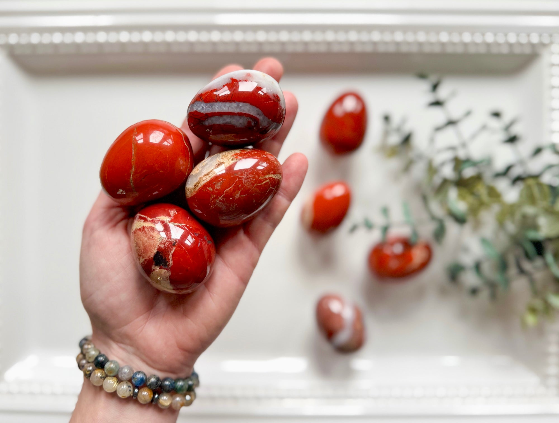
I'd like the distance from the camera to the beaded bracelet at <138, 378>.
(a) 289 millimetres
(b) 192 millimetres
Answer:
a
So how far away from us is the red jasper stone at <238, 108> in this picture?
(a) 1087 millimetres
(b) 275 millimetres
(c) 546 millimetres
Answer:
b
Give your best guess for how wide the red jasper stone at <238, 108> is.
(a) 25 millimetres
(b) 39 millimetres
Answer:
b
